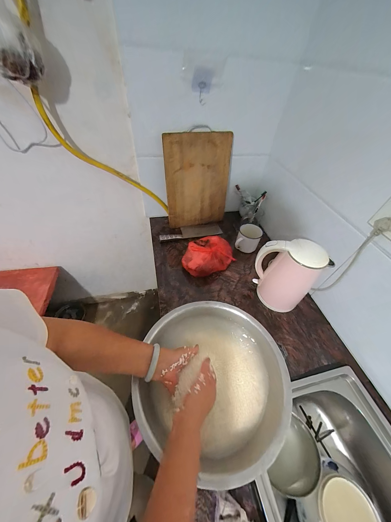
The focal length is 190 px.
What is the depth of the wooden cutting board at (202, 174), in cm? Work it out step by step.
Opposite edges: (197, 131), (197, 225)
Real span parallel to the image plane: about 41.0 cm
Span in the image = 225 - 131 = 94 px
Distance = focal length * real span / span in the image = 190 * 41.0 / 94 = 82.9 cm
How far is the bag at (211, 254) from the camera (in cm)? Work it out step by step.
Opposite edges: (181, 259), (234, 259)
Real span parallel to the image plane: about 22.0 cm
Span in the image = 234 - 181 = 53 px
Distance = focal length * real span / span in the image = 190 * 22.0 / 53 = 78.9 cm
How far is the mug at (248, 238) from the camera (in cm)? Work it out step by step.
Opposite edges: (253, 224), (242, 252)
Real span parallel to the image plane: about 13.3 cm
Span in the image = sqrt((253 - 242)^2 + (252 - 224)^2) = 30 px
Distance = focal length * real span / span in the image = 190 * 13.3 / 30 = 84.2 cm
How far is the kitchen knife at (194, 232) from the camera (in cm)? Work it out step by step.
Opposite edges: (159, 236), (220, 229)
Real span parallel to the image plane: about 30.5 cm
Span in the image = sqrt((220 - 159)^2 + (236 - 229)^2) = 61 px
Distance = focal length * real span / span in the image = 190 * 30.5 / 61 = 95.0 cm
